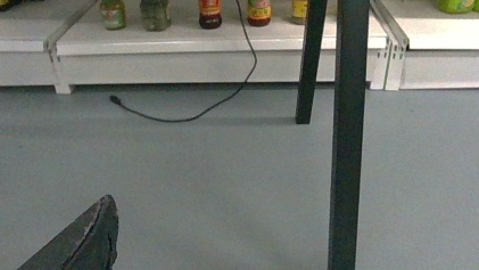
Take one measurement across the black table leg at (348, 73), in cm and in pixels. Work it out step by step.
Real span: about 4.1 cm
Edge pixels: (335, 73), (365, 74)
Span in the image = sqrt((365 - 335)^2 + (74 - 73)^2) = 30 px
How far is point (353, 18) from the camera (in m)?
0.571
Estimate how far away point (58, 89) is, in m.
1.318
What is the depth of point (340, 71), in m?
0.591
